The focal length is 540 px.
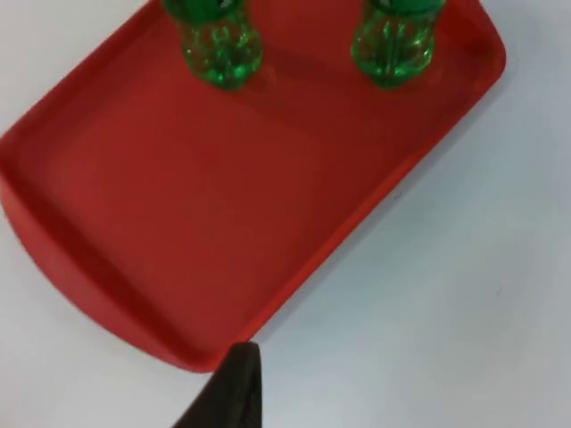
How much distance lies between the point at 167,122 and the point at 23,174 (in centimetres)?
12.1

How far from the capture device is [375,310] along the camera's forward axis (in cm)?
39.8

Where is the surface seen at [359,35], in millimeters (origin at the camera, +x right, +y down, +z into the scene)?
(55, -145, 407)

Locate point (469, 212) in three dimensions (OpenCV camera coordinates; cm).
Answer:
(13.9, -1.3, 41.1)

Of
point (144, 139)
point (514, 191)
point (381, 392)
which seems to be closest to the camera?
point (381, 392)

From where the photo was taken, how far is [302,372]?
390mm

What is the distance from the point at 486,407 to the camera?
37.5cm

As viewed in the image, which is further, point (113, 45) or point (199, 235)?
point (113, 45)

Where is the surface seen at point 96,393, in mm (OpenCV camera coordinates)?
(-136, 119, 397)

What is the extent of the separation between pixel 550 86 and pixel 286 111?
0.683ft

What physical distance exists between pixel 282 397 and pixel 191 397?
0.07 metres

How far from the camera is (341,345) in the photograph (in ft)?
1.29

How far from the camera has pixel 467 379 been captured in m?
0.38

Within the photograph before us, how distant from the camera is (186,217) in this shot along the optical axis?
16.69 inches

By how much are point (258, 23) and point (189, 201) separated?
166mm

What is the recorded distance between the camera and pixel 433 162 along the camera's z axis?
423mm

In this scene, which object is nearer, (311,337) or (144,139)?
(311,337)

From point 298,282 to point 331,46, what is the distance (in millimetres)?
200

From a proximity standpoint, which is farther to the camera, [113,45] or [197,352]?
[113,45]

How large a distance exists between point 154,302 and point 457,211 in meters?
0.24

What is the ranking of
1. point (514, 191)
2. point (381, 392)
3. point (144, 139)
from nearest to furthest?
point (381, 392), point (514, 191), point (144, 139)

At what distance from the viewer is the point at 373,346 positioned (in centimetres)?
39.1

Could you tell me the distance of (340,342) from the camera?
39.4cm
